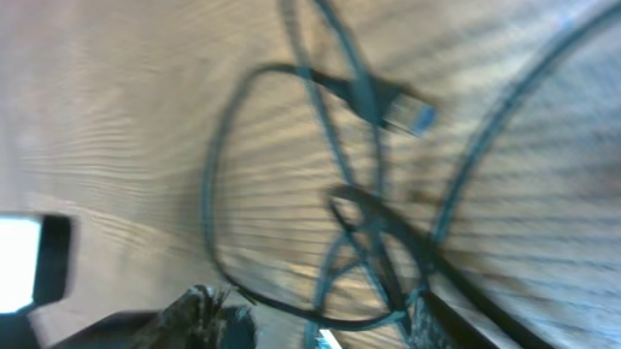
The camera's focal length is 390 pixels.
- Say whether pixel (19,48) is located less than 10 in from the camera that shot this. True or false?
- False
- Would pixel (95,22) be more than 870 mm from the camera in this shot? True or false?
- False
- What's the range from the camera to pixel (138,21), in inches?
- 12 in
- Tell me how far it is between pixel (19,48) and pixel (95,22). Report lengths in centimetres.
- 30 cm
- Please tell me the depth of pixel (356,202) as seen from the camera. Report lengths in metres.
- 0.18 m
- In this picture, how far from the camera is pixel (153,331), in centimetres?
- 7 cm
